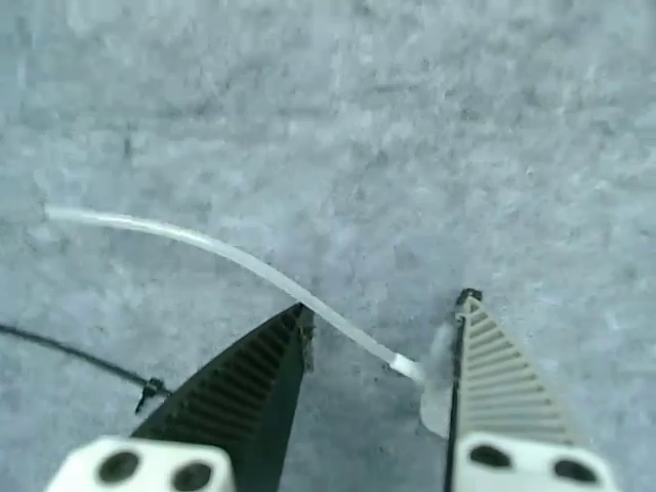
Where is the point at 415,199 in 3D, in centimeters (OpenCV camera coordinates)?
(2.2, -1.1, 11.4)

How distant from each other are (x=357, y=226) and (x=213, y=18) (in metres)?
0.058

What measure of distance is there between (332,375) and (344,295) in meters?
0.027

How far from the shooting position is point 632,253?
4.46 inches

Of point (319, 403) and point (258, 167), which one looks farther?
point (319, 403)

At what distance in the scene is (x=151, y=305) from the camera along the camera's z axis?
0.133m

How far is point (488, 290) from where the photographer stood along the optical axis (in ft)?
0.397

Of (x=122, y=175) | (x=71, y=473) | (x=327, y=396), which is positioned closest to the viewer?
(x=71, y=473)

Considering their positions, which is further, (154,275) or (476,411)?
(154,275)

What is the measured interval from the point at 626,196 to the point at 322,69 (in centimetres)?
7.6

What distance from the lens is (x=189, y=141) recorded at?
114 mm

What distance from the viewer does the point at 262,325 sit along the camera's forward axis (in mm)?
117

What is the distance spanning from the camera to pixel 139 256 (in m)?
0.127

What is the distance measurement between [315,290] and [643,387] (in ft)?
0.310

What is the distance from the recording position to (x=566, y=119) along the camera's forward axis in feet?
0.339

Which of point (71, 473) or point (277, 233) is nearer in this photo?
point (71, 473)

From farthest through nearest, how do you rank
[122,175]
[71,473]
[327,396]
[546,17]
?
[327,396] → [122,175] → [546,17] → [71,473]

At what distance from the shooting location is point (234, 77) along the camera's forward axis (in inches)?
4.21

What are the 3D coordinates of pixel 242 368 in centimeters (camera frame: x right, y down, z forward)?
(-1.9, 2.7, 10.3)

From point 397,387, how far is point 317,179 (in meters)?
0.066

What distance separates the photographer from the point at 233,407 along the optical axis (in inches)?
3.64

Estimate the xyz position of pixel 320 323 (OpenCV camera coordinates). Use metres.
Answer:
(-0.002, 0.022, 0.130)

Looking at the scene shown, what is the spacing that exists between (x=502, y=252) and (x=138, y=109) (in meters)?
0.096
